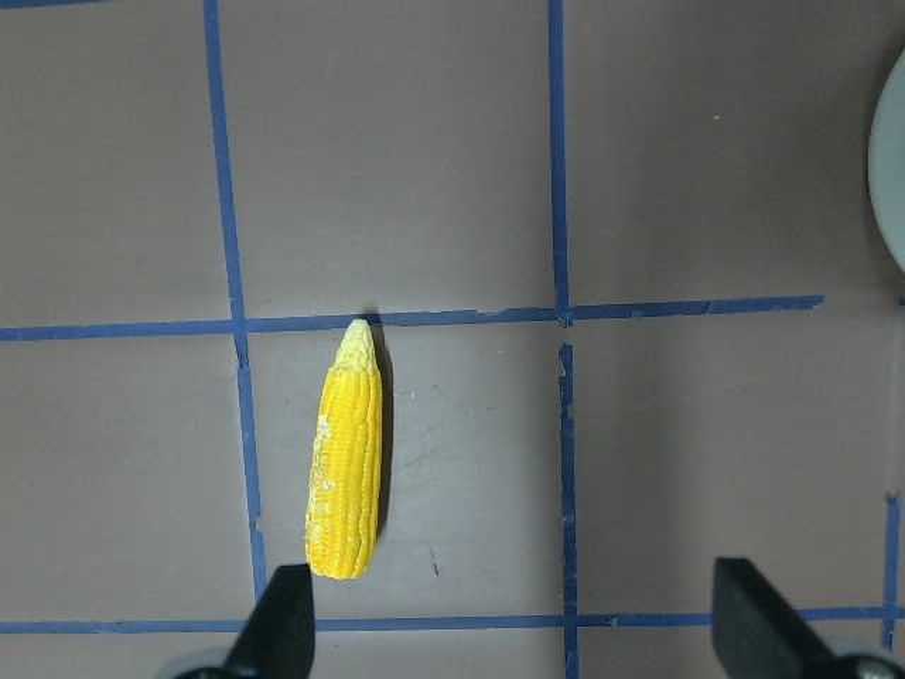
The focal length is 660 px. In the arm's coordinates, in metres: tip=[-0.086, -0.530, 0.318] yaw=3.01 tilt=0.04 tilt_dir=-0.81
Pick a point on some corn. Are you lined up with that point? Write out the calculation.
Corn: pixel (341, 517)
Spot straight below the gripper: (491, 382)
Offset right in the picture ≈ -0.105 m
Offset up in the picture ≈ -0.086 m
Picture right, in the arm's axes = (cos(yaw), sin(yaw)) = (cos(3.01), sin(3.01)) = (-0.991, 0.131)
Picture up, in the arm's axes = (-sin(yaw), cos(yaw)) = (-0.131, -0.991)
Move = offset right * picture right + offset up * picture up = -0.105 * (-0.991, 0.131) + (-0.086) * (-0.131, -0.991) = (0.115, 0.071) m
Target = tip + move = (-0.086, -0.530) + (0.115, 0.071) = (0.029, -0.459) m
Distance to move = sqrt(0.115^2 + 0.071^2) = 0.135 m
Lined up (within 0.02 m)? 0.135 >= 0.02, so no
